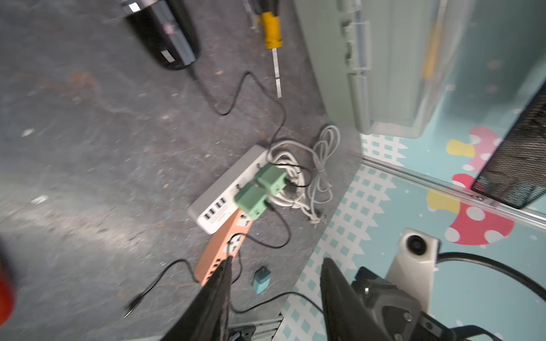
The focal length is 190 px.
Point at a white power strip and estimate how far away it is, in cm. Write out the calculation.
Pixel: (213, 207)
Edges: (197, 223), (265, 158)
Span in the image = sqrt((265 - 197)^2 + (223 - 158)^2) = 94 px
True span: about 14.7 cm
Distance from the camera = focal length * true span / span in the image = 190 * 14.7 / 94 = 29.7 cm
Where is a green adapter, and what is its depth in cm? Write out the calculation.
Pixel: (270, 178)
Edges: (261, 168), (282, 188)
Span in the image = sqrt((282 - 261)^2 + (188 - 168)^2) = 29 px
True span: about 5.0 cm
Distance from the camera = focal length * true span / span in the image = 190 * 5.0 / 29 = 32.8 cm
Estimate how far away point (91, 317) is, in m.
0.240
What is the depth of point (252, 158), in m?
0.330
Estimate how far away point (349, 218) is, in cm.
84.4
